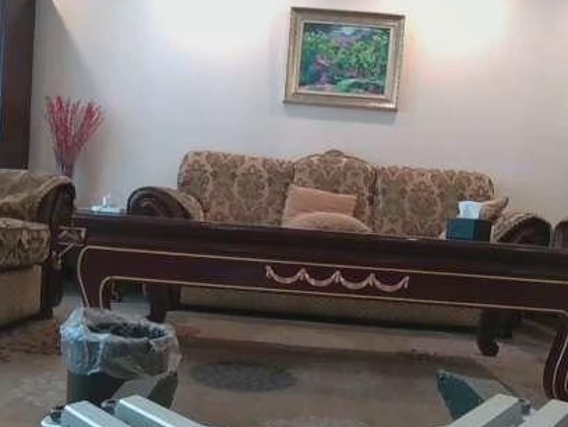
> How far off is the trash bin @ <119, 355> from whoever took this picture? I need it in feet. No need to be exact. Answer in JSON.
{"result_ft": 4}
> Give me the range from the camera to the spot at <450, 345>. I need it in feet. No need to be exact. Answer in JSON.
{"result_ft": 9}
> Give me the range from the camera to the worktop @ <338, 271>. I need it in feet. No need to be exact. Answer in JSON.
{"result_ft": 6}
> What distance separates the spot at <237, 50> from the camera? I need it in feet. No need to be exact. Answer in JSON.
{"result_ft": 13}
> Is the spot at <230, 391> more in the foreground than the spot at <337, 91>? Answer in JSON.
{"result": true}
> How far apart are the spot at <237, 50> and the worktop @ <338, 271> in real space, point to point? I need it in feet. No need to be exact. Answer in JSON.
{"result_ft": 9}
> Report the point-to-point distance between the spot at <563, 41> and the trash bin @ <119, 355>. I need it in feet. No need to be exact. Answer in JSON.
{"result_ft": 13}
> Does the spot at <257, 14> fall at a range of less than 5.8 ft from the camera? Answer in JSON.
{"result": false}
